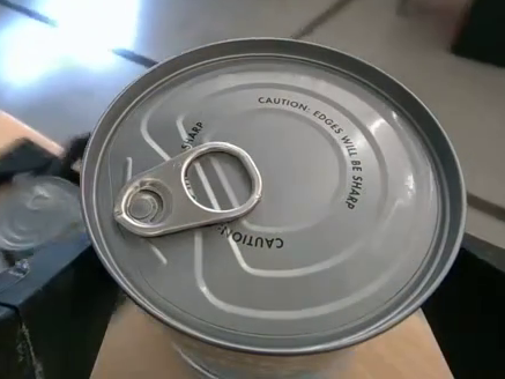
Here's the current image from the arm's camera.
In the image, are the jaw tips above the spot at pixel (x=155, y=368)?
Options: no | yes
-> yes
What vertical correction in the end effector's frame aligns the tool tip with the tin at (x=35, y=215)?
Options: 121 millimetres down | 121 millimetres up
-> 121 millimetres down
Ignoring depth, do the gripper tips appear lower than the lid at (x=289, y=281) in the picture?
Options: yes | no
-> no
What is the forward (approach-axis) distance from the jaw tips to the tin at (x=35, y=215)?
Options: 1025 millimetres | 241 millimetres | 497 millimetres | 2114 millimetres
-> 241 millimetres
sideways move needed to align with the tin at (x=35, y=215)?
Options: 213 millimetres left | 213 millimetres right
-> 213 millimetres left
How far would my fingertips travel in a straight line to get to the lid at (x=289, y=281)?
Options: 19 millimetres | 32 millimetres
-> 32 millimetres
